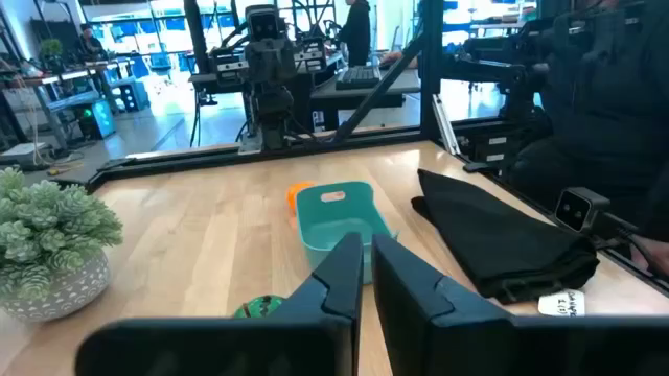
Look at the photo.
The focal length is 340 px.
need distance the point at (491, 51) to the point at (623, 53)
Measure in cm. 33 centimeters.
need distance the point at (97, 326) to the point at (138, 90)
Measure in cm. 517 centimeters.
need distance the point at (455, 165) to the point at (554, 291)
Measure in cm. 36 centimeters.
